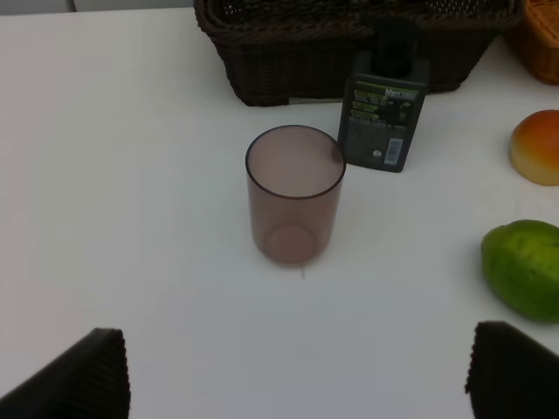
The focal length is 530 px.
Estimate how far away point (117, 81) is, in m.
0.54
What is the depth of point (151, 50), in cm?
57.6
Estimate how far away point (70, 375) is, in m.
0.10
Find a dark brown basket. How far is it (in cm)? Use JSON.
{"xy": [284, 50], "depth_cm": 46.5}
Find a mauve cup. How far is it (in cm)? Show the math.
Pixel: (295, 163)
Opposite edges: (295, 126), (295, 264)
Span in pixels = 264 - 126 = 138 px
True span ≈ 10.6 cm
Depth = focal length × true span / span in pixels = 530 × 10.6 / 138 = 40.7 cm
